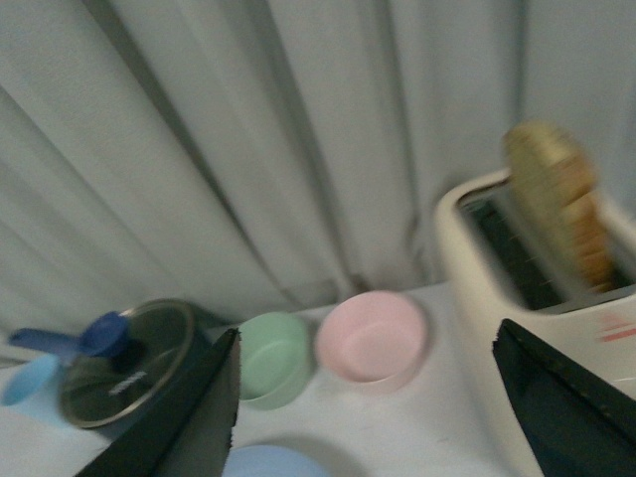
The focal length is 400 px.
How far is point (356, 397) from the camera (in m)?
0.41
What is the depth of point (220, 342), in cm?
9.7
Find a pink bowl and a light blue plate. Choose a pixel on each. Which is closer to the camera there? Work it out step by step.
Pink bowl: at (372, 338), depth ≈ 45.1 cm
Light blue plate: at (252, 461), depth ≈ 36.9 cm
Compare the depths: 36.9 < 45.1
Closer to the camera: light blue plate
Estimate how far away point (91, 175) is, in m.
0.37
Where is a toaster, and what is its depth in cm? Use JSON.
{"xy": [504, 275], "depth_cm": 26.0}
